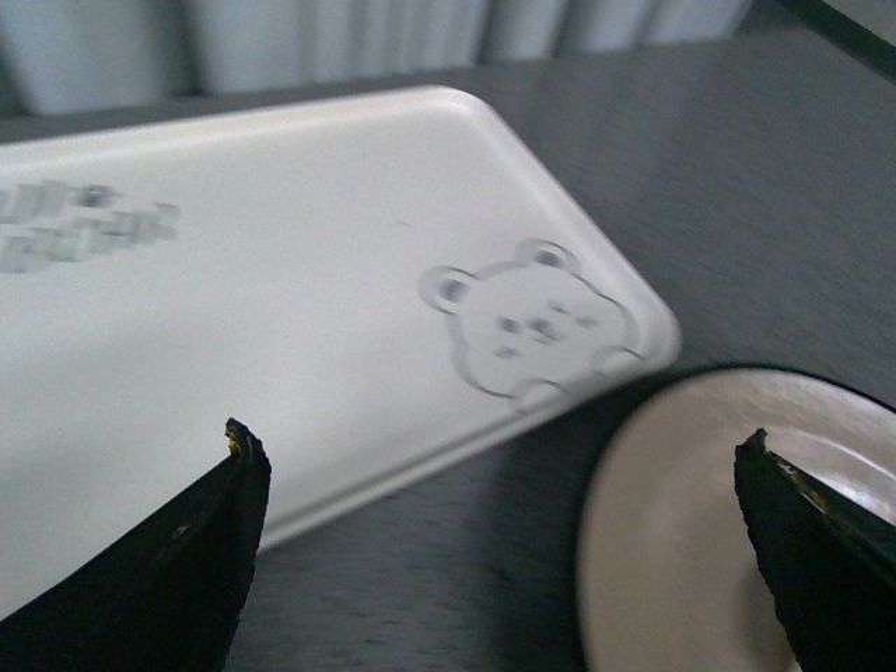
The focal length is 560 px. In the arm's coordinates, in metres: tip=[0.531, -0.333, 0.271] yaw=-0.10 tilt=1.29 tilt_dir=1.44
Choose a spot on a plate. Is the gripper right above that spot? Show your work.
Plate: pixel (674, 594)
Going straight down, the gripper lands at: (417, 663)
Gap right in the image ≈ 0.093 m
Gap up in the image ≈ 0.022 m
Image right, in the arm's axes = (cos(yaw), sin(yaw)) = (cos(-0.10), sin(-0.10)) = (0.995, -0.100)
Image up, in the arm's axes = (-sin(yaw), cos(yaw)) = (0.100, 0.995)
Move = gap right · image right + gap up · image up = 0.093 · (0.995, -0.100) + 0.022 · (0.100, 0.995) = (0.095, 0.013) m
New position = tip + move = (0.531, -0.333) + (0.095, 0.013) = (0.626, -0.320) m
Distance to move = √(0.095² + 0.013²) = 0.096 m
Lined up (within 0.02 m)? 0.096 ≥ 0.02, so no
